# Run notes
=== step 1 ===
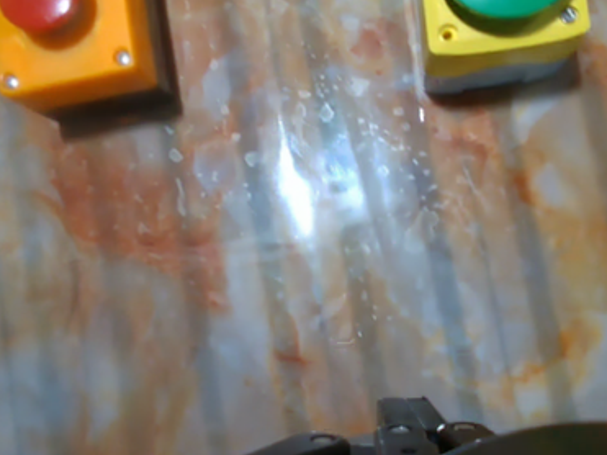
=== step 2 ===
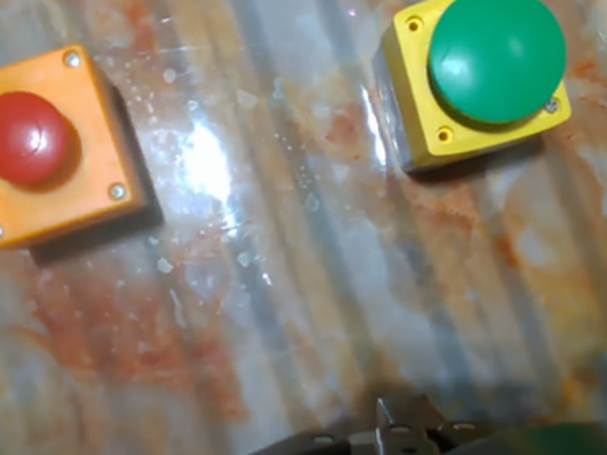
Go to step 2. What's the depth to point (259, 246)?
408 mm

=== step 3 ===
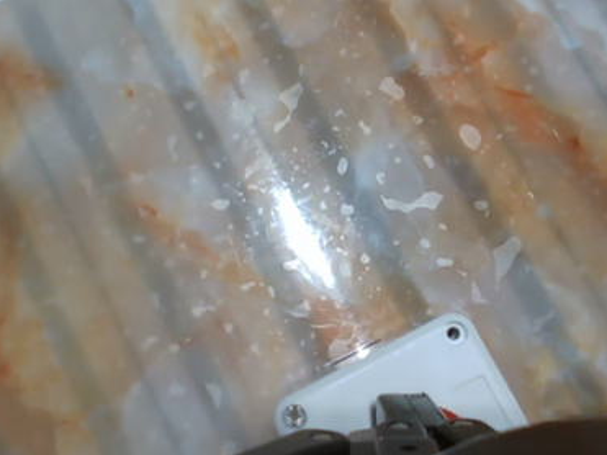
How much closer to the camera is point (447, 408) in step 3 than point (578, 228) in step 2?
183 mm

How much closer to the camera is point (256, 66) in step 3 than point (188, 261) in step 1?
89 mm

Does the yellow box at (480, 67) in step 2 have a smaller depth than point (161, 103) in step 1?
Yes

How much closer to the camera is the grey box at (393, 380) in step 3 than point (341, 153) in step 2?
178 mm

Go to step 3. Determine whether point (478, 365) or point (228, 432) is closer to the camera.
Point (478, 365)

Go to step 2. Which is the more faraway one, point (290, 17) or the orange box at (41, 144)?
Point (290, 17)

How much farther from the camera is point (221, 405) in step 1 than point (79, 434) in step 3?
102 mm

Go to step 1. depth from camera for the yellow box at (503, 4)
317 mm

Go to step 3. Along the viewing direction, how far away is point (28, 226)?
312 mm

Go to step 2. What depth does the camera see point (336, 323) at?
408 mm

